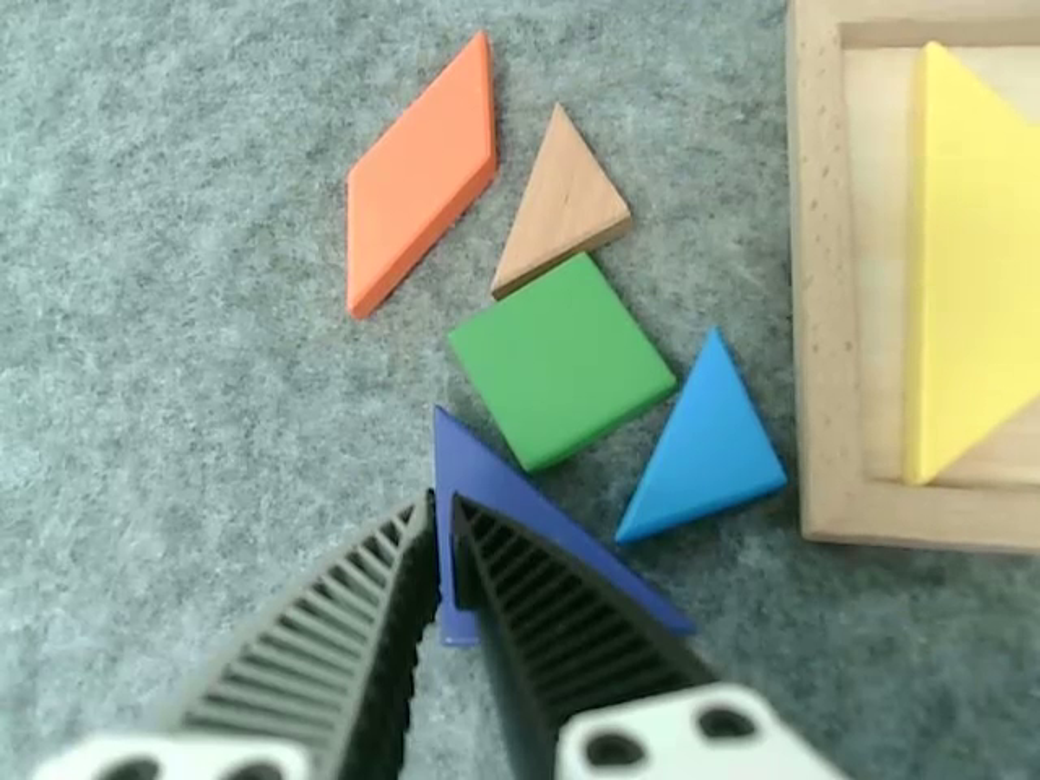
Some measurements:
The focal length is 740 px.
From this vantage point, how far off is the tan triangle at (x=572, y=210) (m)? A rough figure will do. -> It's about 0.16 m away.
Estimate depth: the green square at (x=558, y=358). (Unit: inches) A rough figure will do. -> 6 in.
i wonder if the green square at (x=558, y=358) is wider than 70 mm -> No.
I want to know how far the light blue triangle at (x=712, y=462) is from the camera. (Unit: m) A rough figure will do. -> I'd say 0.13 m.
